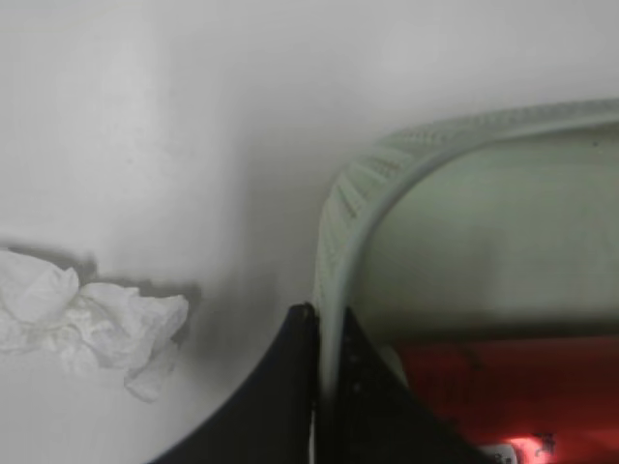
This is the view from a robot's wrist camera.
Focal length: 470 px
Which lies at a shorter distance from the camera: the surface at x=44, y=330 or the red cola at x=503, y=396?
The red cola at x=503, y=396
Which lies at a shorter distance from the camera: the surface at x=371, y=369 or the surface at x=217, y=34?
The surface at x=371, y=369
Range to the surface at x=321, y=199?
Approximately 19.6 centimeters
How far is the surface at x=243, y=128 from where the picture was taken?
Approximately 18.6 centimeters
